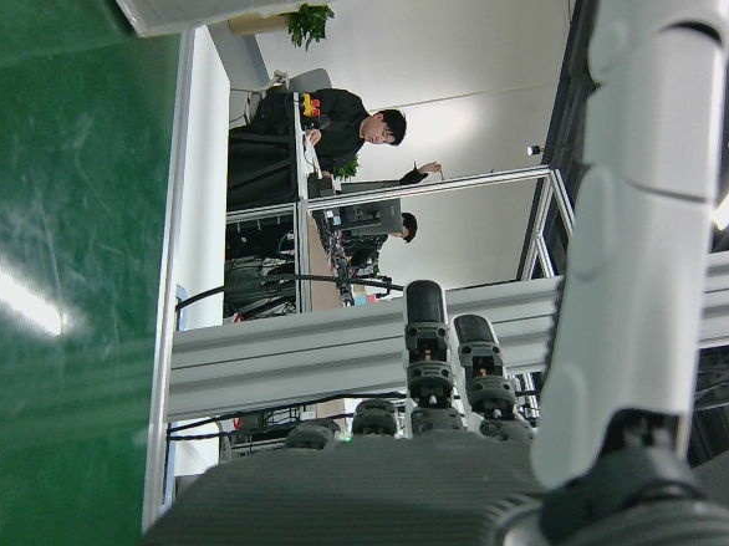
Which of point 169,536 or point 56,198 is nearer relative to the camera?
point 169,536

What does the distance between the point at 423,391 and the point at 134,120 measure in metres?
0.196

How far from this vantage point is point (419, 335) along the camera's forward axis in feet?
0.726

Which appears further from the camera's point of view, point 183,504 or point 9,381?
point 9,381

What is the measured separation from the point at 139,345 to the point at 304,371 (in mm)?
165

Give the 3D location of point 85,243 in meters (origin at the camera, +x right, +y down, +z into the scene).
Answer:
(-0.105, -0.011, 0.220)

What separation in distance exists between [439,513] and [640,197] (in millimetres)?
47

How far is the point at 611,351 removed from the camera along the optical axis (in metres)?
0.064

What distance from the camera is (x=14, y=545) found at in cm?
15.7

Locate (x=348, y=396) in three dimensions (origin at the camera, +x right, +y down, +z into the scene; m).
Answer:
(-0.011, 0.087, 0.408)

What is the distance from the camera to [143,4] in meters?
0.288

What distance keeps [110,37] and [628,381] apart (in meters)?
0.279

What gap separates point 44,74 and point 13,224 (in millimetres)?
64

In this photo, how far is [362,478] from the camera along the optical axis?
0.084 m

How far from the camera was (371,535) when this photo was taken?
7.3 cm

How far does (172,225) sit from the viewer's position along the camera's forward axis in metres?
0.316

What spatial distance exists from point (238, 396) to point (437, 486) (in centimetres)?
34.4

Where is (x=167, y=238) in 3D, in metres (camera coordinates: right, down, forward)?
(-0.104, -0.018, 0.308)

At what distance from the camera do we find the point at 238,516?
0.077 metres

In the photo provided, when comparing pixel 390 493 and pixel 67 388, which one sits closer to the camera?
pixel 390 493

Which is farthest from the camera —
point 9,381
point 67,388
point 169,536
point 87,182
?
point 87,182

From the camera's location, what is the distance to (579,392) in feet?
0.219

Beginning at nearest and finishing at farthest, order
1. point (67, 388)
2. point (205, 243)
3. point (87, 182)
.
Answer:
point (67, 388)
point (87, 182)
point (205, 243)
